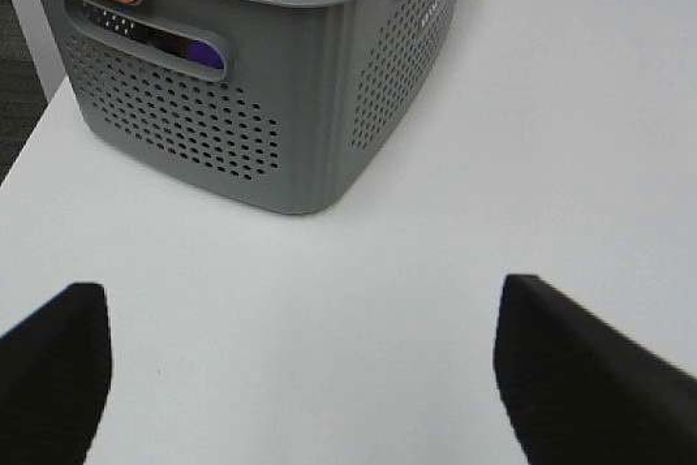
do i go right to grab the grey basket @ x=265, y=120?
Answer: no
What is the depth value of the grey basket @ x=265, y=120? A rough figure will do. Say it as you would aloud.
Answer: thirty-nine centimetres
